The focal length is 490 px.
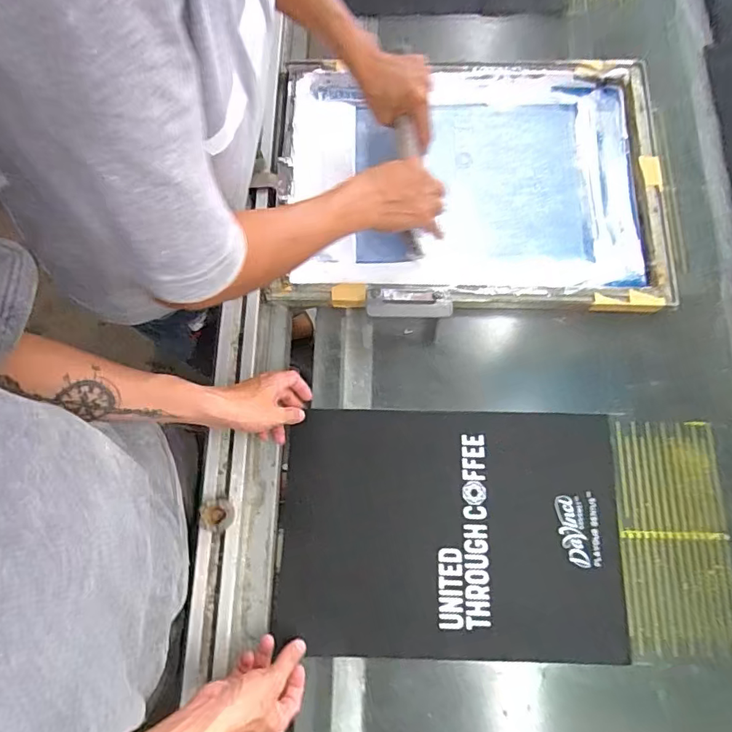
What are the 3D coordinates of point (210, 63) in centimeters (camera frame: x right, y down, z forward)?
(-10.1, -19.6, 31.5)

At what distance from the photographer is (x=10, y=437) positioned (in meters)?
0.27

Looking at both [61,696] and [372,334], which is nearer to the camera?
[61,696]

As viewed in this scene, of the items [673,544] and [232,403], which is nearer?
[232,403]

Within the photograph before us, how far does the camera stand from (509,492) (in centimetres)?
63.8

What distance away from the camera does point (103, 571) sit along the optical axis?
0.35 meters

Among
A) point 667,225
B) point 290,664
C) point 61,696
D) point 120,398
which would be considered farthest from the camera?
point 667,225

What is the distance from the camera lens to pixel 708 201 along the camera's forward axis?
0.76m

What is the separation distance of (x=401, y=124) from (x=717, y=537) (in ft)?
2.23

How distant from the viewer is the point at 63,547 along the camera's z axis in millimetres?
305

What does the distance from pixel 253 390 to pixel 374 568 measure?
27.7 cm

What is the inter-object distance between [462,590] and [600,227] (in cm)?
55.6

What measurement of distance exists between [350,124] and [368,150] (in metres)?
0.05

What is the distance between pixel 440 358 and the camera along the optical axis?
27.21 inches

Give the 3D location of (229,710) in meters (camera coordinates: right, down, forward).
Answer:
(-0.130, 0.328, 0.465)

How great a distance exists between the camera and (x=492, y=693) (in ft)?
1.90

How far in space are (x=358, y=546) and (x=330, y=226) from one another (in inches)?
15.78

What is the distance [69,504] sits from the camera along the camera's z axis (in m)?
0.31

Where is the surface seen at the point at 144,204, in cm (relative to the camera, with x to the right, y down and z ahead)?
(-12.3, -9.0, 27.1)

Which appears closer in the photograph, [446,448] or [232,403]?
[232,403]

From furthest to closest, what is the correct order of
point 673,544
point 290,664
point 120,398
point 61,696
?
1. point 673,544
2. point 290,664
3. point 120,398
4. point 61,696

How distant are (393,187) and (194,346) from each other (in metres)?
0.42

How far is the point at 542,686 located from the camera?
577 mm
